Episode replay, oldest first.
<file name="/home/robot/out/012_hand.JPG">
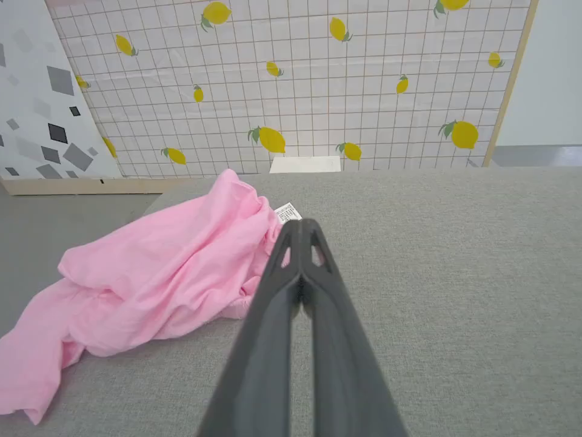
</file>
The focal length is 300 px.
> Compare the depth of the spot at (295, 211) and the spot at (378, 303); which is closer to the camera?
spot at (378, 303)
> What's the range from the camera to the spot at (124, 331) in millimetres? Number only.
215
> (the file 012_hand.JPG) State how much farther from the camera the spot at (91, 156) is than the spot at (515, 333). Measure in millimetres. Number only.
810
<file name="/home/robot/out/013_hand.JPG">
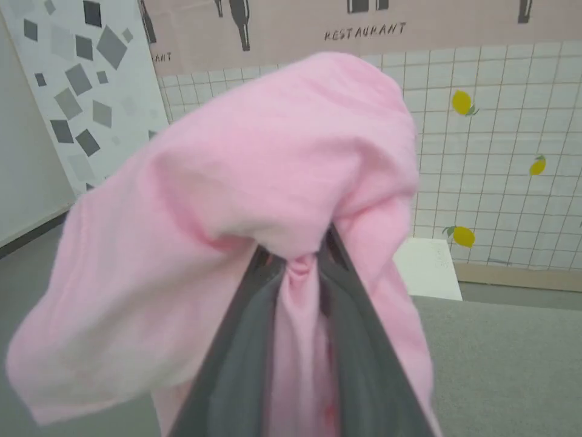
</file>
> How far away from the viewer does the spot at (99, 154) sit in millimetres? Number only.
1002
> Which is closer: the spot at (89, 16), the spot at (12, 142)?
spot at (89, 16)
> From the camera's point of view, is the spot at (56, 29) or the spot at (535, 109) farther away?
spot at (56, 29)
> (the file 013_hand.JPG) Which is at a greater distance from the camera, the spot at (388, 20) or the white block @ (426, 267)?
white block @ (426, 267)
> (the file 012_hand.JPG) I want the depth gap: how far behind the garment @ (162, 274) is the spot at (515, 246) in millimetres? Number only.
64
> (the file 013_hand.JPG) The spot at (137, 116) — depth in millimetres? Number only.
881
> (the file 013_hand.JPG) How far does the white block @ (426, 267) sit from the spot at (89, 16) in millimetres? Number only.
1117
